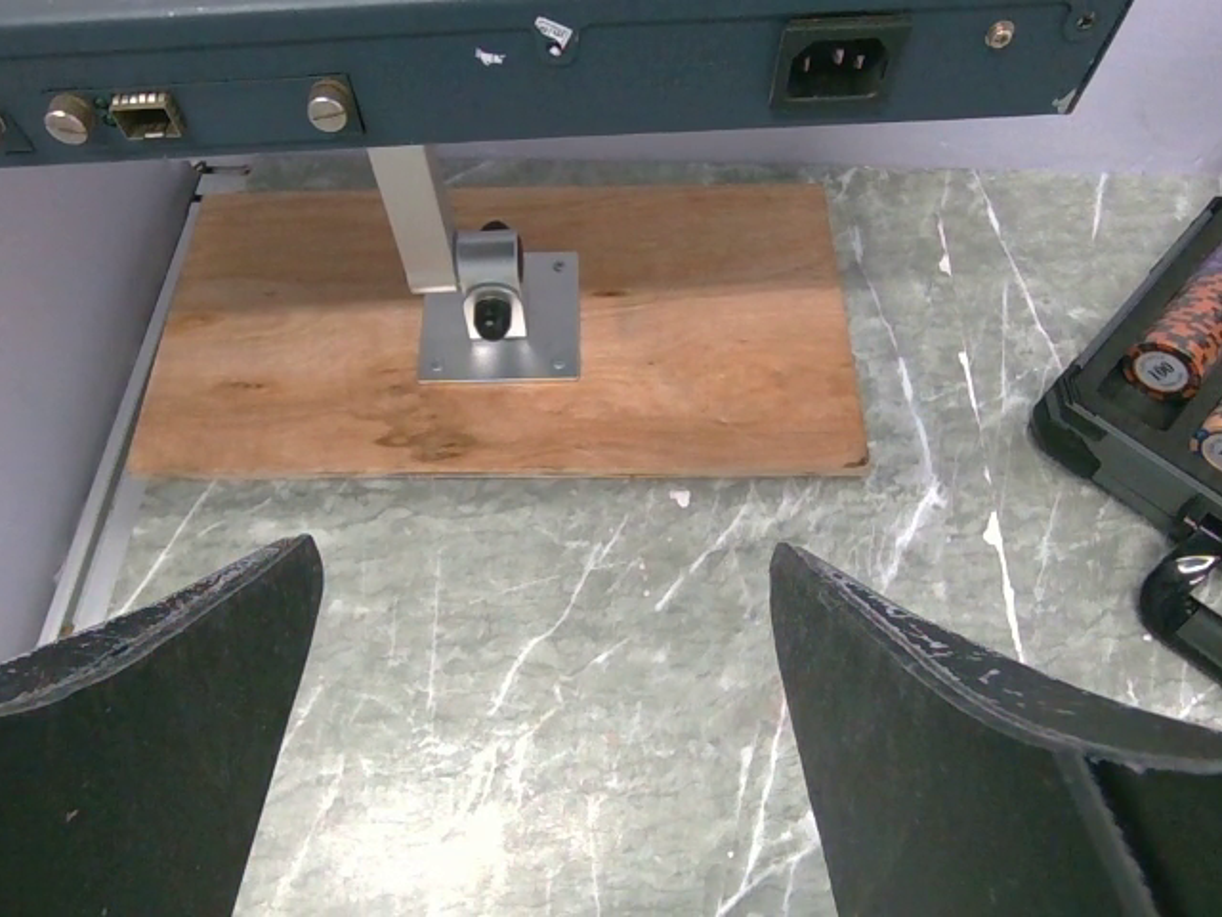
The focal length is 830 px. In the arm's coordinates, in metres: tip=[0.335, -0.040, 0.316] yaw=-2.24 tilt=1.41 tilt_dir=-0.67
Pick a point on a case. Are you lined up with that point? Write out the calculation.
Case: at (1114, 434)
Spot straight below the gripper: (568, 799)
Error right in the image ≈ 0.290 m
Error up in the image ≈ 0.176 m
Image right, in the arm's axes = (cos(yaw), sin(yaw)) = (cos(-2.24), sin(-2.24)) = (-0.620, -0.784)
Image up, in the arm's axes = (-sin(yaw), cos(yaw)) = (0.784, -0.620)
Move = error right × image right + error up × image up = 0.290 × (-0.620, -0.784) + 0.176 × (0.784, -0.620) = (-0.042, -0.336) m
Target = tip + move = (0.335, -0.040) + (-0.042, -0.336) = (0.293, -0.376) m
Distance to move = √((-0.042)² + (-0.336)²) = 0.339 m
Lined up (within 0.02 m)? 0.339 ≥ 0.02, so no
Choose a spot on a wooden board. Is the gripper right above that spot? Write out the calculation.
Wooden board: at (715, 392)
Spot straight below the gripper: (568, 799)
Error right in the image ≈ 0.086 m
Error up in the image ≈ 0.228 m
Image right, in the arm's axes = (cos(yaw), sin(yaw)) = (cos(-2.24), sin(-2.24)) = (-0.620, -0.784)
Image up, in the arm's axes = (-sin(yaw), cos(yaw)) = (0.784, -0.620)
Move = error right × image right + error up × image up = 0.086 × (-0.620, -0.784) + 0.228 × (0.784, -0.620) = (0.125, -0.209) m
Target = tip + move = (0.335, -0.040) + (0.125, -0.209) = (0.460, -0.249) m
Distance to move = √(0.125² + (-0.209)²) = 0.244 m
Lined up (within 0.02 m)? 0.244 ≥ 0.02, so no
